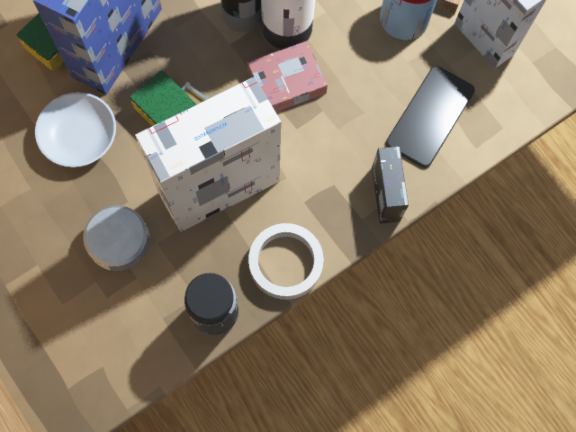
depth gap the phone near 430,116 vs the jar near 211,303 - 0.19 m
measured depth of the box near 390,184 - 1.10 m
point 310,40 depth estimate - 1.24 m
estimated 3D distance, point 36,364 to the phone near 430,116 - 0.64 m
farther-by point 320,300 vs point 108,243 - 0.69 m
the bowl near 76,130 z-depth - 1.19 m
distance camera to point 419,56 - 1.24 m
